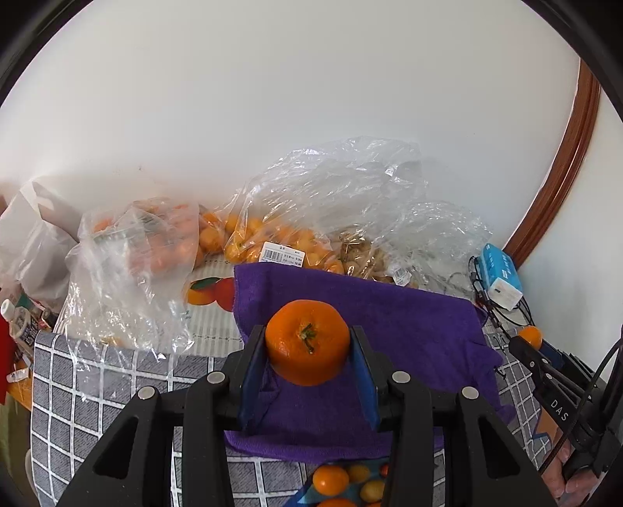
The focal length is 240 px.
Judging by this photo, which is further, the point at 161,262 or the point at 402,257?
the point at 402,257

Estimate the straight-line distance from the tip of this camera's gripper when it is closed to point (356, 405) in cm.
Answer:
14.9

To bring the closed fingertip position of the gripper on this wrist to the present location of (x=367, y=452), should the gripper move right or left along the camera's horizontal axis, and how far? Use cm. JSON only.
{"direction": "right", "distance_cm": 5.3}

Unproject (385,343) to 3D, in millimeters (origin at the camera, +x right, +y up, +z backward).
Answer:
(98, -92, -281)

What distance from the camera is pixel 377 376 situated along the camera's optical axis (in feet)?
0.244

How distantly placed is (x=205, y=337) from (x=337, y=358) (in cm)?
19.6

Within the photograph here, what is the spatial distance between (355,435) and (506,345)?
350 mm

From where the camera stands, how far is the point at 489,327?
1.119 ft

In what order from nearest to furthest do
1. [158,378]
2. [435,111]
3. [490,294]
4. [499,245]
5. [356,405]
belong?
[158,378], [356,405], [435,111], [490,294], [499,245]

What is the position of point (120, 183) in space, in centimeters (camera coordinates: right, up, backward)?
(-31.6, 14.7, -29.3)

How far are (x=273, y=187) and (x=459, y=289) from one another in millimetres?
366

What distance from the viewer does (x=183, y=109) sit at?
0.793ft

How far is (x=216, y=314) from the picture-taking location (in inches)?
10.53

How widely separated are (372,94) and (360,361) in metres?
0.335

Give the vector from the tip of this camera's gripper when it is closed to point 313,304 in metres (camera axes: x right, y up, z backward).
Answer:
(0.003, 0.019, 0.020)

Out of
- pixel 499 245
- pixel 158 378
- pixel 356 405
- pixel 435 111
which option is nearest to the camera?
pixel 158 378

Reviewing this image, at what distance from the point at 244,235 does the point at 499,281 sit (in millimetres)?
482

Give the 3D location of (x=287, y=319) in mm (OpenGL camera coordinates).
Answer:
(-9, -22, -104)

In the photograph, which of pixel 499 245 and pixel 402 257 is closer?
pixel 402 257

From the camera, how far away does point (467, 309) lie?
31.4cm

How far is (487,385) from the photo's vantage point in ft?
0.772

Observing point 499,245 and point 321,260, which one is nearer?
point 321,260

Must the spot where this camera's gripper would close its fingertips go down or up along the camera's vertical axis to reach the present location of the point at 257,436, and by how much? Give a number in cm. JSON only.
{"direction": "down", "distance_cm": 11.1}

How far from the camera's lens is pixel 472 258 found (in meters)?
0.481

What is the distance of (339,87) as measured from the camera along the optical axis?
25.1 centimetres

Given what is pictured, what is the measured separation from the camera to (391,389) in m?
0.069

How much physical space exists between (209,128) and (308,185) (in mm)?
165
